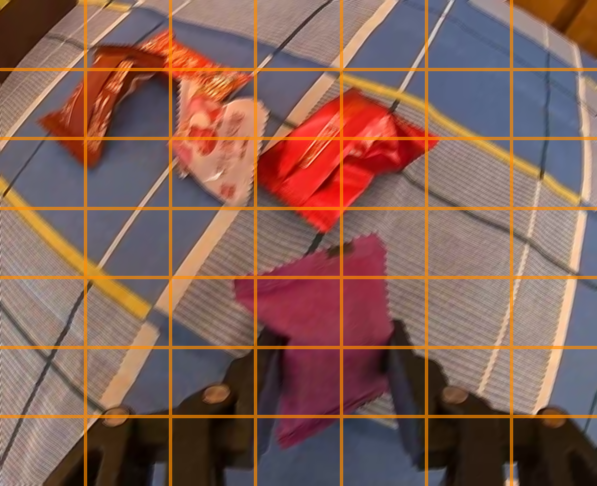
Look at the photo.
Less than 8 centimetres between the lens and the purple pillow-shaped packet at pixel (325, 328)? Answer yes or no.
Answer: No
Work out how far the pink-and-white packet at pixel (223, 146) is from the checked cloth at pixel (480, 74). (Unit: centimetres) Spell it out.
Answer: Seventeen centimetres
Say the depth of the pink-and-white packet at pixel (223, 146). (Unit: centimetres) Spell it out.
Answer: Thirteen centimetres
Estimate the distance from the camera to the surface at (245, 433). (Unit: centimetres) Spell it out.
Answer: Seven centimetres
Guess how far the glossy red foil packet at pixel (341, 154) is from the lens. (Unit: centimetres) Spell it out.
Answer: Fourteen centimetres
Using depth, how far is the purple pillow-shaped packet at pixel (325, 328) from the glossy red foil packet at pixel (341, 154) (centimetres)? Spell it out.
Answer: Seven centimetres
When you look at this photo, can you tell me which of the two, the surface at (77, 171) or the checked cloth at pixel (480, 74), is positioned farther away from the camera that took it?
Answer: The checked cloth at pixel (480, 74)
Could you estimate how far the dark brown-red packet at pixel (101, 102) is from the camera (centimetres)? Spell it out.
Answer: Fourteen centimetres
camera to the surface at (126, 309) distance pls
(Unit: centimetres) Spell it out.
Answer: Thirteen centimetres
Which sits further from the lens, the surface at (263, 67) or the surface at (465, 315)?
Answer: The surface at (263, 67)
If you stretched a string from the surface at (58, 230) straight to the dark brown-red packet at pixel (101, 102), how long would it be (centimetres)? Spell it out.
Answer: Seven centimetres
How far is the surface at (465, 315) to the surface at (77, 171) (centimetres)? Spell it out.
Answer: Twenty centimetres
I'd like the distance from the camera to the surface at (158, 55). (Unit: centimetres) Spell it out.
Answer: Fifteen centimetres
